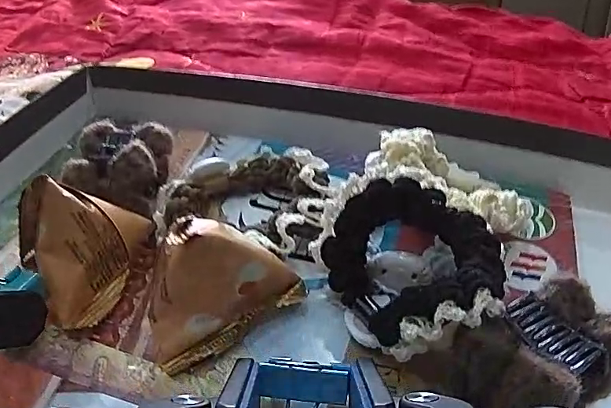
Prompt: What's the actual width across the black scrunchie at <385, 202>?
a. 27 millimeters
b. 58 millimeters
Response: b. 58 millimeters

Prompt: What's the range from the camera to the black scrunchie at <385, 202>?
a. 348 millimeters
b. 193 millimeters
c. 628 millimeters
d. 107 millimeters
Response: b. 193 millimeters

